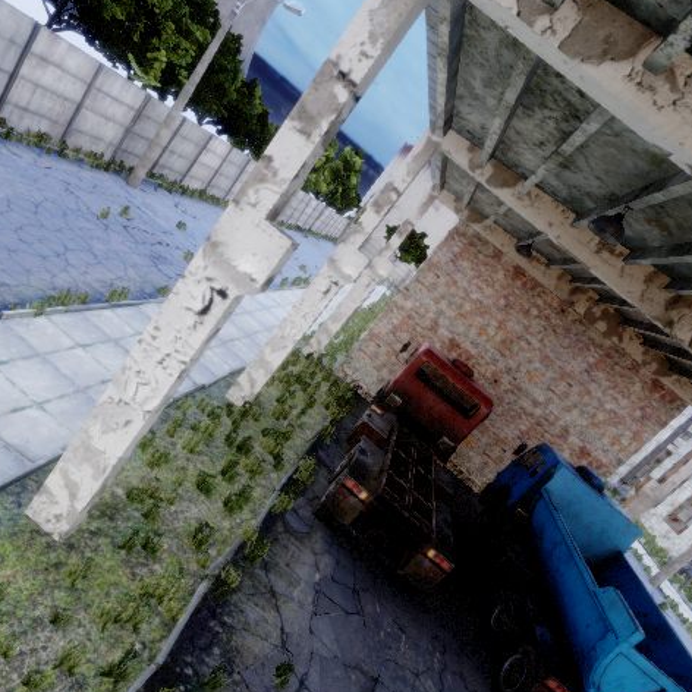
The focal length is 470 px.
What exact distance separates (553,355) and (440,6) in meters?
14.6

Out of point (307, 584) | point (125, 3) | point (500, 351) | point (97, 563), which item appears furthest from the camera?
point (125, 3)

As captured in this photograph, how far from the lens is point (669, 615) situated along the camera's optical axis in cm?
2330

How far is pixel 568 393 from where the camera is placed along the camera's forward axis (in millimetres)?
17702

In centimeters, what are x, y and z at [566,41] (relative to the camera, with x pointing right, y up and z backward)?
(187, 258, -410)

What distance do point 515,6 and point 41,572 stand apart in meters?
7.68

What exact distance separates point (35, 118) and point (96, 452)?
17518mm

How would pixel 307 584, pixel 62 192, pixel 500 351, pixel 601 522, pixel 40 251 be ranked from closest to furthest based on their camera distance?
pixel 307 584, pixel 40 251, pixel 601 522, pixel 62 192, pixel 500 351

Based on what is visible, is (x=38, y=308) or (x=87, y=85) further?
(x=87, y=85)

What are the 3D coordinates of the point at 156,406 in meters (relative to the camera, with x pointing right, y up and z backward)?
(-2.19, -0.71, -5.34)

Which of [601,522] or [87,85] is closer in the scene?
[601,522]

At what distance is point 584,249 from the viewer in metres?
9.80

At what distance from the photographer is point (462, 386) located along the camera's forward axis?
572 inches

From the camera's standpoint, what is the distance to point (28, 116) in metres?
17.2

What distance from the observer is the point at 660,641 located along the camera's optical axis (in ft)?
32.8

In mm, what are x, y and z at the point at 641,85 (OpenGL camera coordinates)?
(2478, 2179, -4049)

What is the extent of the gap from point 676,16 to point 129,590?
819cm

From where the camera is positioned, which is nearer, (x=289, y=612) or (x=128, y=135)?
(x=289, y=612)

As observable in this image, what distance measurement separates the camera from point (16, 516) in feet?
19.0

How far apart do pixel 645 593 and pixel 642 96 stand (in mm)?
11767

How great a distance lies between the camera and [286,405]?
1351 centimetres

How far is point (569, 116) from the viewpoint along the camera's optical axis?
628 centimetres

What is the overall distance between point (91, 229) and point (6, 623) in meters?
12.6
